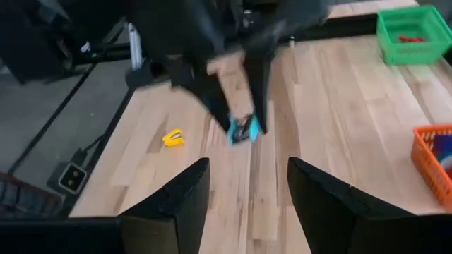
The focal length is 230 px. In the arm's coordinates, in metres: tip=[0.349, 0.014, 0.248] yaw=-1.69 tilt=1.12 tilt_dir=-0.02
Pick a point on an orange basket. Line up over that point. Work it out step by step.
Orange basket: pixel (427, 164)
Going straight down, the gripper lands: below the image
Offset right in the image ≈ 0.222 m
Offset up in the image ≈ 0.116 m
Image right, in the arm's axes = (cos(yaw), sin(yaw)) = (cos(-1.69), sin(-1.69)) = (-0.119, -0.993)
Image up, in the arm's axes = (-sin(yaw), cos(yaw)) = (0.993, -0.119)
Move = offset right × image right + offset up × image up = 0.222 × (-0.119, -0.993) + 0.116 × (0.993, -0.119) = (0.089, -0.234) m
Goal = tip + move = (0.349, 0.014) + (0.089, -0.234) = (0.438, -0.220) m
Distance to move = √(0.089² + (-0.234)²) = 0.250 m
Lined up before moving (within 0.02 m)? 0.250 ≥ 0.02, so no
